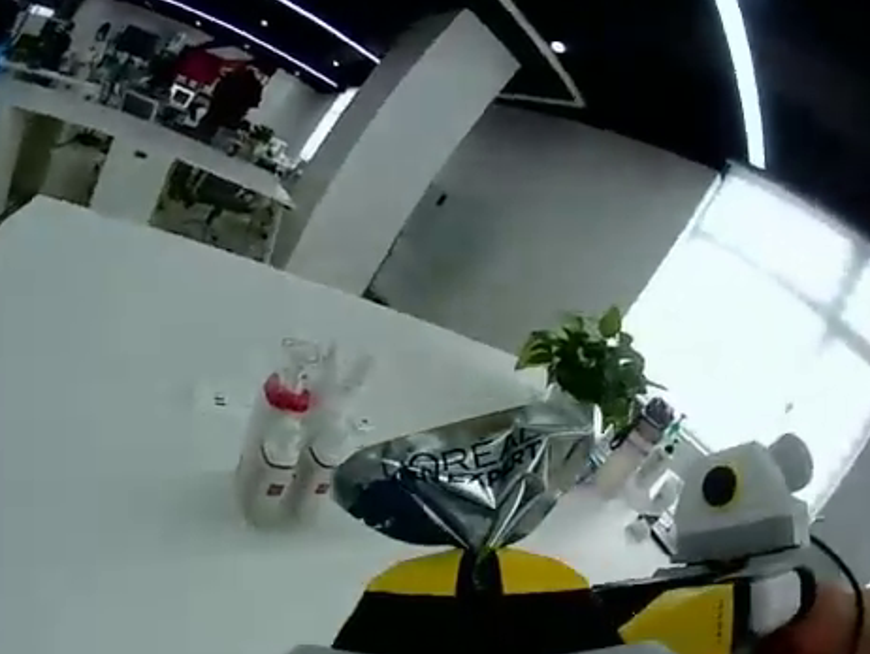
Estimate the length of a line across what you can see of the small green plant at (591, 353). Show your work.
True span ≈ 29.6 cm
Endpoints: (555, 329), (645, 389)
Span in the image = √((645 − 555)² + (389 − 329)²) = 108 px
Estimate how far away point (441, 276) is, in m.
3.27
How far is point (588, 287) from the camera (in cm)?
253.4
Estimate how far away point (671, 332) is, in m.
2.21
